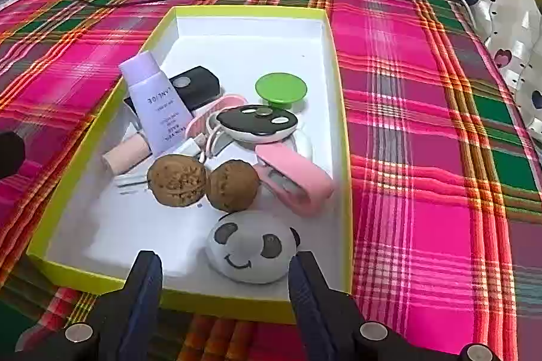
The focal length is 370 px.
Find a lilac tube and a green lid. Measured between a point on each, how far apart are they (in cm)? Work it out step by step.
Lilac tube: at (156, 102), depth: about 21.6 cm
Green lid: at (281, 86), depth: about 23.2 cm
Difference across the image: about 7.8 cm
Depth difference = 23.2 - 21.6 = 1.6 cm
Total distance = sqrt(difference across the image^2 + depth difference^2) = sqrt(7.8^2 + 1.6^2) = 8.0 cm
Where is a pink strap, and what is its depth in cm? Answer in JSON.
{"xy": [294, 178], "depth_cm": 18.7}
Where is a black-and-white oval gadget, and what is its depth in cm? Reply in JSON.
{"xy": [255, 121], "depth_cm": 20.6}
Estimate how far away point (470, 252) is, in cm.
17.2
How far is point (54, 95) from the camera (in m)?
0.308
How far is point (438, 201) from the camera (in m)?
0.198
